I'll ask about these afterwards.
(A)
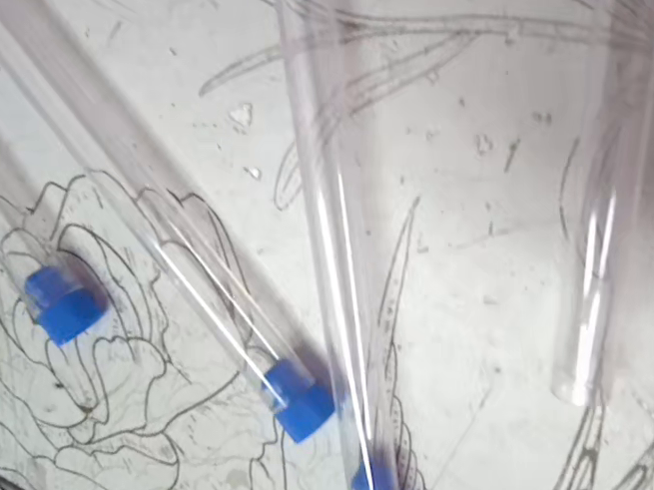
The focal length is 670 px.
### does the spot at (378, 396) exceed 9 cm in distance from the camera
yes

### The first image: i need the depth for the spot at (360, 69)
17.2 cm

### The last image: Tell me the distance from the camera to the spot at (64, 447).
24.1 cm

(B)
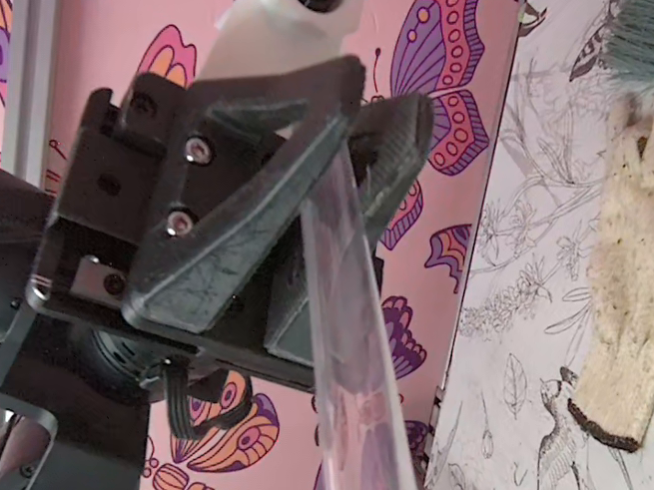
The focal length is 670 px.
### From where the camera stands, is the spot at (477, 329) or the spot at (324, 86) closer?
the spot at (324, 86)

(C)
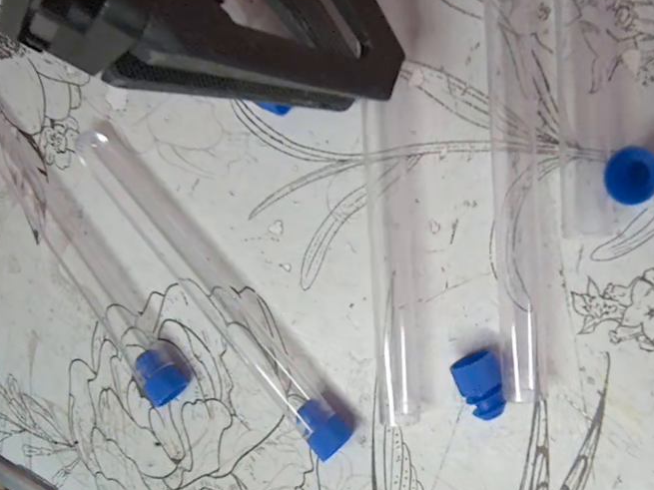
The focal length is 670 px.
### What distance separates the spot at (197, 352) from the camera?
29.0 cm

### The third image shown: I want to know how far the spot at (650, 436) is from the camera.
20.5 cm

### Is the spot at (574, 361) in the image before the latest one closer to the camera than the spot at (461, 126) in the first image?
no

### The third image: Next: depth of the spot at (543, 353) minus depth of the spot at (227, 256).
-6.2 cm

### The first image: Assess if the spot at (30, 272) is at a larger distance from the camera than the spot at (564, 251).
yes

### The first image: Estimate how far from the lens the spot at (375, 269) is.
18.2 cm

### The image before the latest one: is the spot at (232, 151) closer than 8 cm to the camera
no

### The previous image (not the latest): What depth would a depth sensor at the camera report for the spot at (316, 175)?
15.1 cm

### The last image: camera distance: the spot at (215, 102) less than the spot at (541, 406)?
no

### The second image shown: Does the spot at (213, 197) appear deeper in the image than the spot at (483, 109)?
no

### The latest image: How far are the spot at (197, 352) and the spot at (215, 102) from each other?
9.5 cm

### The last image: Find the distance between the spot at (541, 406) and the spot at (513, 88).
9.9 cm

